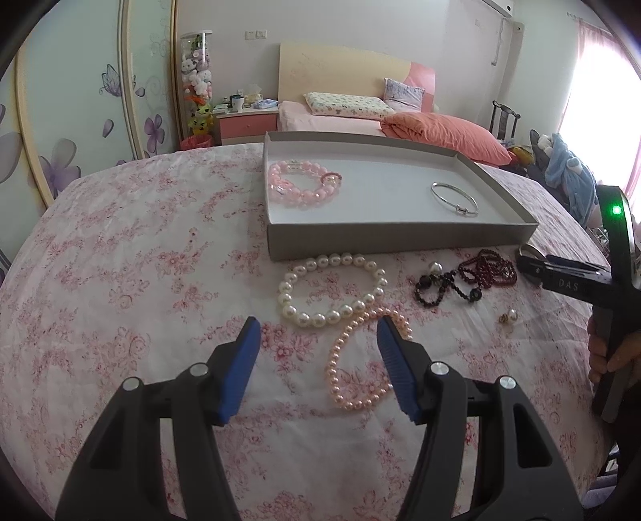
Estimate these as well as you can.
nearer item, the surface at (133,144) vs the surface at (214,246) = The surface at (214,246).
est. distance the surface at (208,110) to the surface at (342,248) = 203 cm.
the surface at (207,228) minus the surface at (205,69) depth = -111 cm.
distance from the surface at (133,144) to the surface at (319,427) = 161 cm.
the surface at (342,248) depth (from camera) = 19 cm.
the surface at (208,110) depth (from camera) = 155 cm.
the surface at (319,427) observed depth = 11 cm.
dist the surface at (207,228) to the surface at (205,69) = 198 cm.
